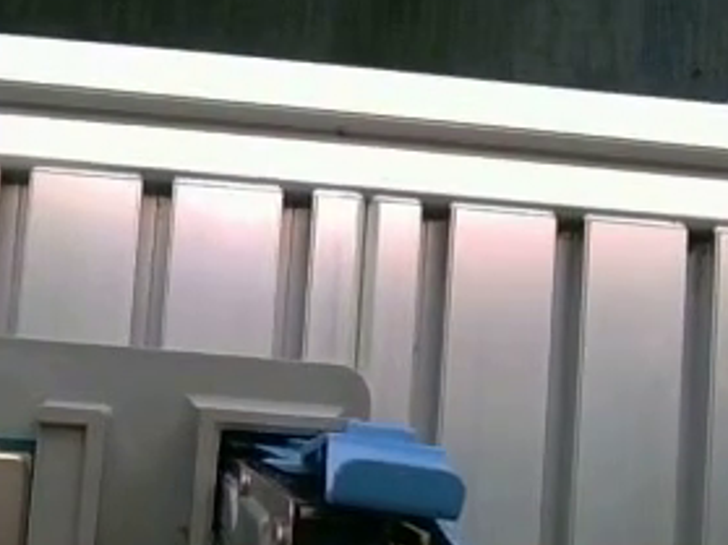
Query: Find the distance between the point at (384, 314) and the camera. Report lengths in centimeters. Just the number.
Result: 29.2
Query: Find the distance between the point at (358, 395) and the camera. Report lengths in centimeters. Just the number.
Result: 28.1
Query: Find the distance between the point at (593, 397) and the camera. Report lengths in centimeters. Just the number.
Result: 30.0
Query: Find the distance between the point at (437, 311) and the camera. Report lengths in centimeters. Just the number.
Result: 29.7
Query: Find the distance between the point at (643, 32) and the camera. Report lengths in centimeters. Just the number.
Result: 121.9
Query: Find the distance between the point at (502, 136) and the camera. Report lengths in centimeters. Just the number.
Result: 30.6
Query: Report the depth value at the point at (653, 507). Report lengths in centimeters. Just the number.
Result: 29.8
